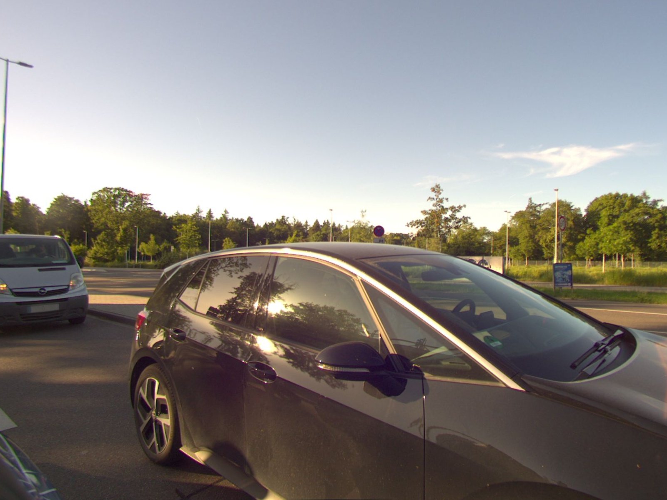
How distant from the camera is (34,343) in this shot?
7.22m

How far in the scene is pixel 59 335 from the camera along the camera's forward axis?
8004 mm

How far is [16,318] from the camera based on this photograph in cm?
800

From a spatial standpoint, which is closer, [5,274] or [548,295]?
[548,295]

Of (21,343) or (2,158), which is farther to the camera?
(2,158)

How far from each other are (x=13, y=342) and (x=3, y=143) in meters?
21.8

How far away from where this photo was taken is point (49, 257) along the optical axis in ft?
33.1

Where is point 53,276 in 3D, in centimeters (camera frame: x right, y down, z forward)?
(-568, 52, 868)

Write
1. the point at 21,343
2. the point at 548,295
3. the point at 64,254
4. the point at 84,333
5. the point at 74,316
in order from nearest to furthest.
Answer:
the point at 548,295, the point at 21,343, the point at 84,333, the point at 74,316, the point at 64,254

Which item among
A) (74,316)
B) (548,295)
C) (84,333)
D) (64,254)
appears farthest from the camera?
(64,254)

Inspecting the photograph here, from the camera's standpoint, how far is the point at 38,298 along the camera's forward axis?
820cm

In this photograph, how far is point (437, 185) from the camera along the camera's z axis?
28733mm

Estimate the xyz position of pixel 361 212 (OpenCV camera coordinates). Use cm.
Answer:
(400, -496, 5586)

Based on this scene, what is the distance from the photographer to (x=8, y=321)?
791cm

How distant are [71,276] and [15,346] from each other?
7.17 ft

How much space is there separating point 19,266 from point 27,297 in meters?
0.88

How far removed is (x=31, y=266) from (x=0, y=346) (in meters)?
2.26

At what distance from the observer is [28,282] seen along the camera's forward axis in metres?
8.23

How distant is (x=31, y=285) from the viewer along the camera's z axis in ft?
27.1

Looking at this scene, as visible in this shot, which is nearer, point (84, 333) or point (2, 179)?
point (84, 333)

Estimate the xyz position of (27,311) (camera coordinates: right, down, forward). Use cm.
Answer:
(-574, 112, 802)

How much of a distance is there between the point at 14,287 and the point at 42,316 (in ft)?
2.34

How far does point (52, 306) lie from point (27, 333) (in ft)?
2.20
